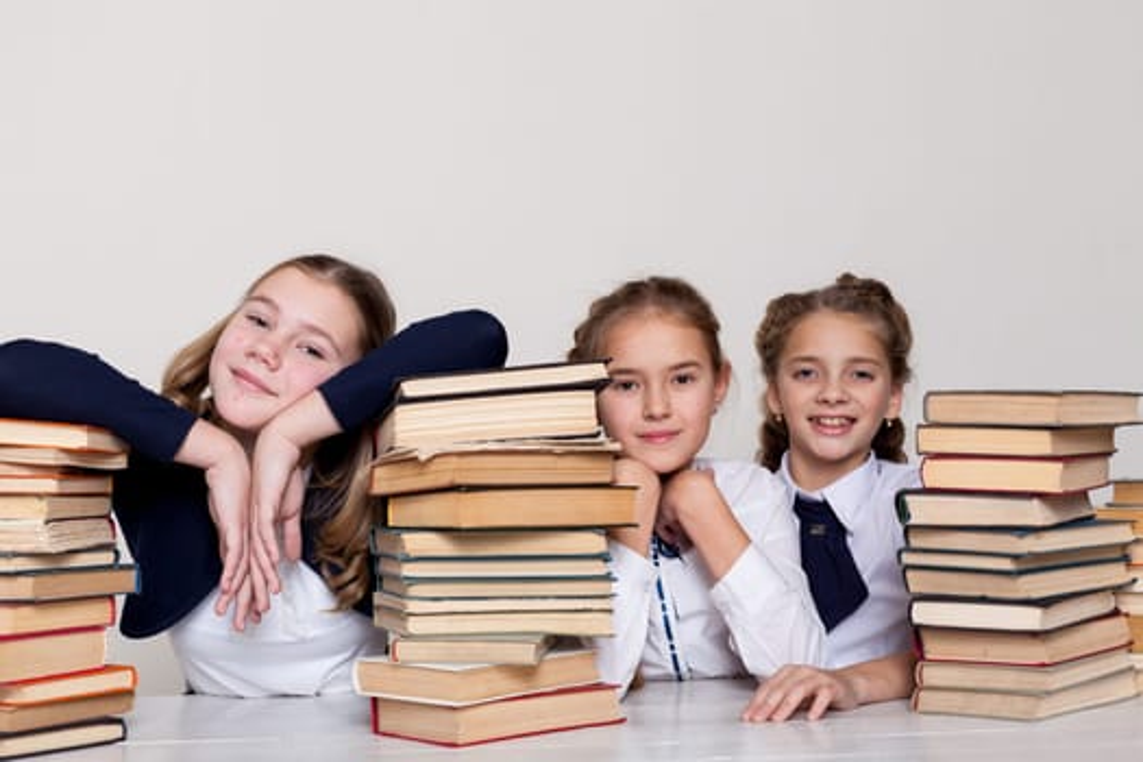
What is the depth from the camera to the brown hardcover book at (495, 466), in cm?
237.3
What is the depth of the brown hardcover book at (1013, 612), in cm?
256.8
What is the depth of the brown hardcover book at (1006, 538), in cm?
257.8
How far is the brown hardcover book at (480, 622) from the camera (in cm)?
240.0
